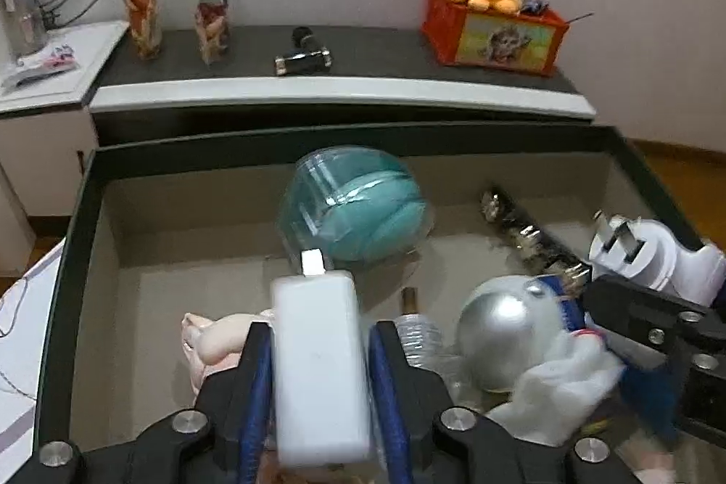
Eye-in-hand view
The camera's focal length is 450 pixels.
If an ultrasonic sensor beside the lens pinged both, which echo would return last: the silver ball or the white power bank? The silver ball
Would it be a mistake to say the silver ball is farther from the camera than the white power bank? No
From the camera's angle, does the white power bank head right if it's pushed at the silver ball? Yes
If the white power bank started tipping sideways toward the silver ball, which side of the white power bank, right or left as the camera sees it, would need a brace? Right
